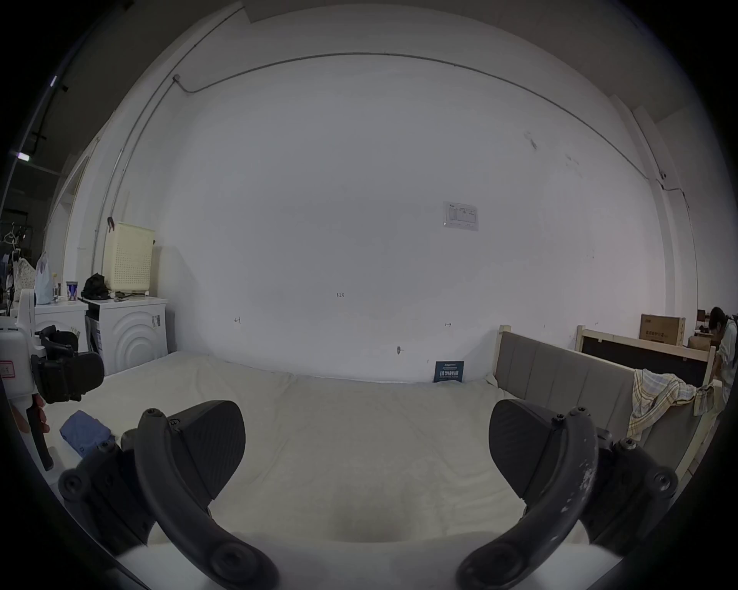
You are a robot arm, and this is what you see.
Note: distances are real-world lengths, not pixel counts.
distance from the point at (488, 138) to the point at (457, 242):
893mm
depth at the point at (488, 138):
1137mm
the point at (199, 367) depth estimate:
907mm
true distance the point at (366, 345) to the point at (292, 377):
434mm
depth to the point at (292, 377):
1040mm
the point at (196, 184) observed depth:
1166mm
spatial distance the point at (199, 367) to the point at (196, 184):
1313mm
